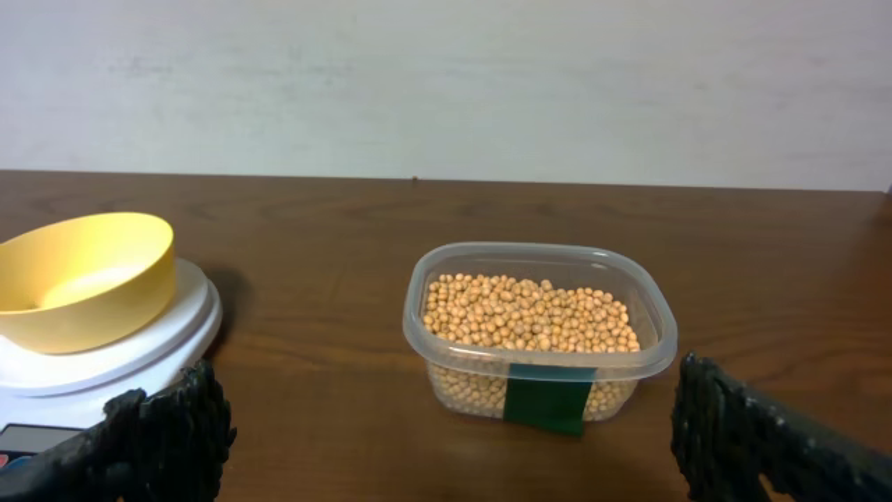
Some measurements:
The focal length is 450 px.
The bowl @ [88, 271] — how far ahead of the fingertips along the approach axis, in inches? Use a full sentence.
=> Counting only the direction the gripper points, the bowl @ [88, 271] is ahead of the jaw tips by 8.9 in.
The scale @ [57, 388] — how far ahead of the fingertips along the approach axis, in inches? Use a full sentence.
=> Counting only the direction the gripper points, the scale @ [57, 388] is ahead of the jaw tips by 5.5 in.
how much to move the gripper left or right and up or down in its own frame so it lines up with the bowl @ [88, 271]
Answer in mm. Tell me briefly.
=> It's 268 mm left and 84 mm down.
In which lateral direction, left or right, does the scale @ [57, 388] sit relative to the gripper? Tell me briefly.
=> Measured against the claw, the scale @ [57, 388] lies left.
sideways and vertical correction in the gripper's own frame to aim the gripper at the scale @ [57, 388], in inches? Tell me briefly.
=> Go 9.3 in left and 4.7 in down.
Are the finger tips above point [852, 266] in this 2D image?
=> No.
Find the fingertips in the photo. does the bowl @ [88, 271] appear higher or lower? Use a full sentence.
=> The bowl @ [88, 271] is higher in the photo.
